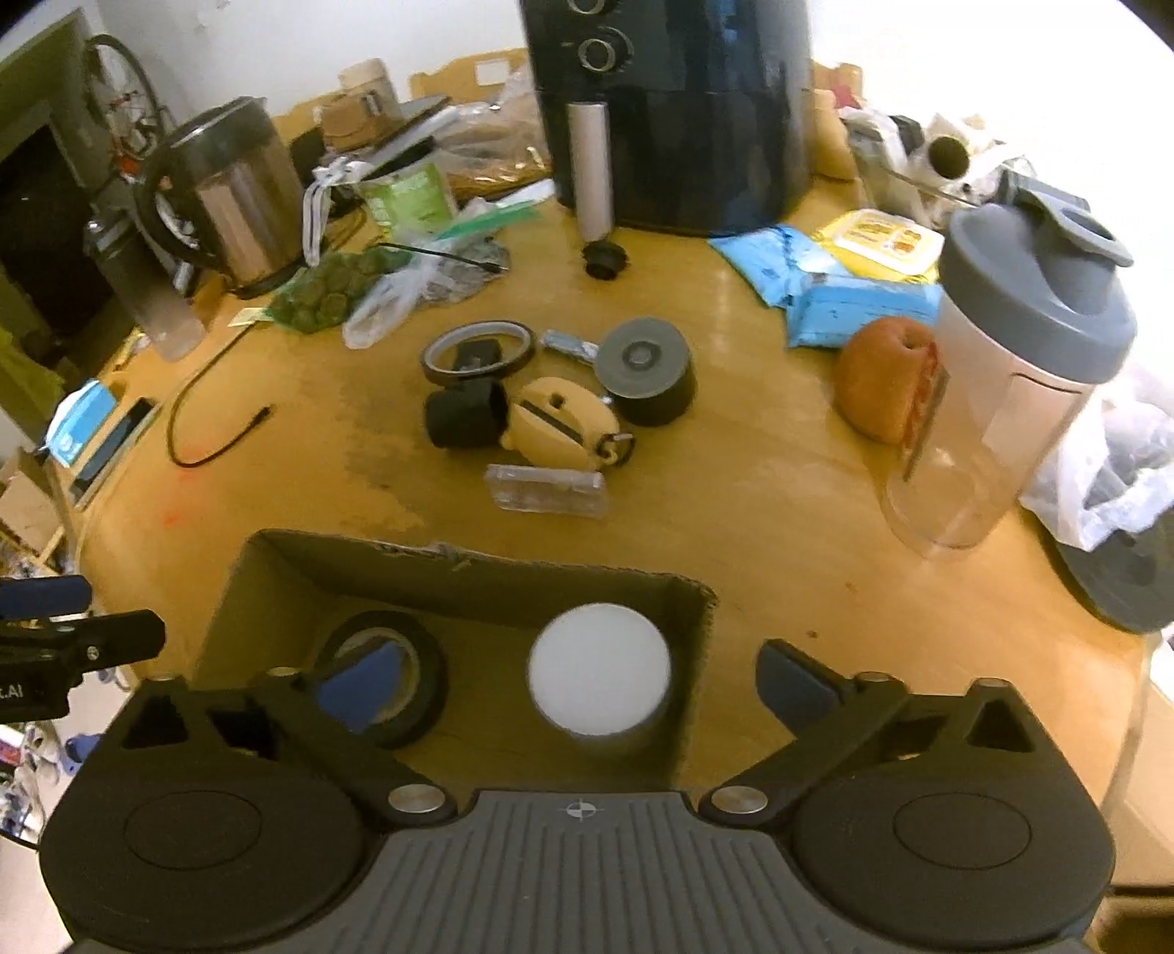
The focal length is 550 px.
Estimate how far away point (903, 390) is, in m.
0.263
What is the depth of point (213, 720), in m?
0.069
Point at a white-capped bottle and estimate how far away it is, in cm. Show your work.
Location: (599, 668)
Endpoints: (538, 635), (666, 712)
Size in the image = sqrt((666 - 538)**2 + (712 - 635)**2) = 149 px
Actual size ~ 5.6 cm
Depth = focal length * actual size / size in the image = 550 * 5.6 / 149 = 20.7 cm
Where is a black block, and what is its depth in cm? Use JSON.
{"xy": [467, 419], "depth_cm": 33.1}
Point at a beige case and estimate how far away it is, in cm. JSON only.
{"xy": [562, 430], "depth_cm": 30.5}
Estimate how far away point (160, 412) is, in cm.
49.0
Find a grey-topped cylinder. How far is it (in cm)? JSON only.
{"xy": [650, 368], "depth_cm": 31.2}
